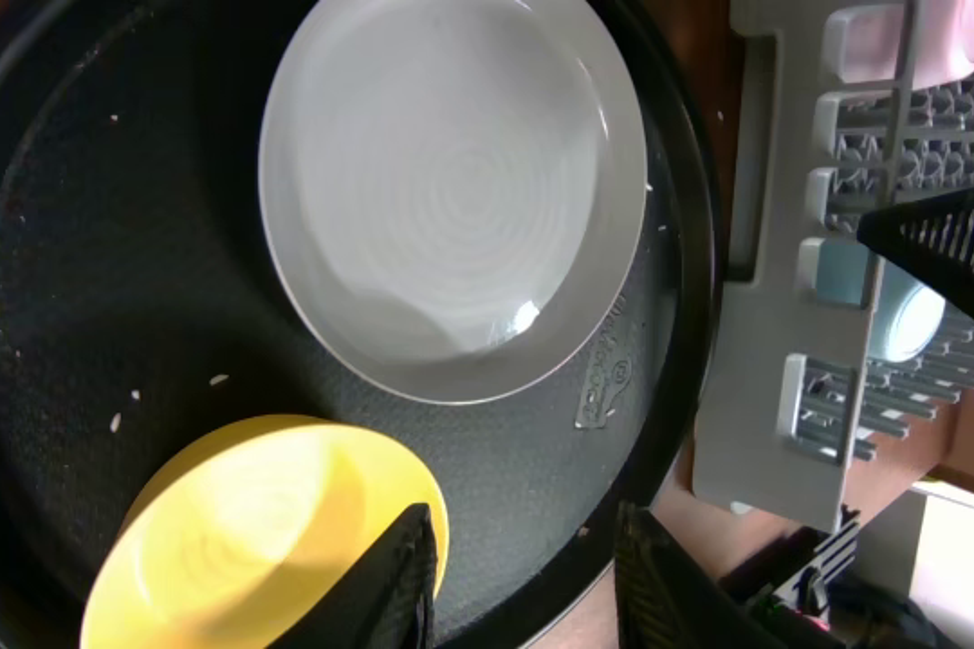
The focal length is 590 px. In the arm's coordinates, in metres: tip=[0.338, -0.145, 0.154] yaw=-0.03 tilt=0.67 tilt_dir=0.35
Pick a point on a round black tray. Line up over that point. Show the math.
Round black tray: pixel (118, 298)
Going straight down, the gripper lands at: (269, 333)
Error right in the picture ≈ -0.047 m
Error up in the picture ≈ 0.018 m
Picture right, in the arm's axes = (cos(yaw), sin(yaw)) = (cos(-0.03), sin(-0.03)) = (1.000, -0.030)
Picture up, in the arm's axes = (-sin(yaw), cos(yaw)) = (0.030, 1.000)
Move = error right * picture right + error up * picture up = -0.047 * (1.000, -0.030) + 0.018 * (0.030, 1.000) = (-0.046, 0.019) m
New position = tip + move = (0.338, -0.145) + (-0.046, 0.019) = (0.292, -0.126) m
Length of the move = sqrt((-0.046)^2 + 0.019^2) = 0.050 m
Lined up before moving (within 0.02 m)? 0.050 >= 0.02, so no
